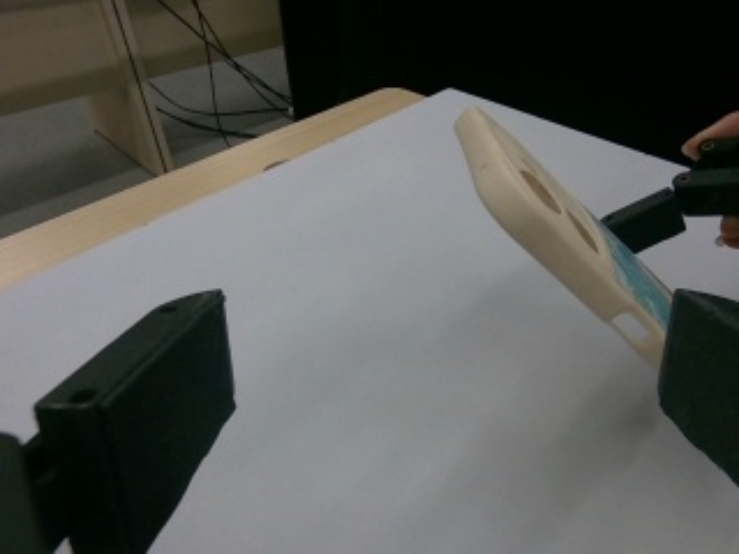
Camera distance of the surface at <61, 305>? Answer in a sentence. -> The camera sees the surface at <61, 305> at a depth of 34.2 cm.
Please report the distance between the lens and the surface at <248, 407>. Answer in a sentence. -> The distance from the camera to the surface at <248, 407> is 27.9 cm.
How much farther away does the surface at <338, 315> sit than the surface at <479, 178>? Answer in a sentence. -> In this image, the surface at <338, 315> is behind the surface at <479, 178> by roughly 19.0 cm.
How far away from the viewer does the surface at <296, 497> sit? Answer in a sentence. -> The surface at <296, 497> appears at a camera distance of 24.1 cm.
So how far away from us is the surface at <460, 333> in this picture? Answer in a sentence. -> The range from the camera to the surface at <460, 333> is 31.7 cm.
distance camera the surface at <495, 333>
Answer in a sentence. -> The depth of the surface at <495, 333> is 31.6 cm.
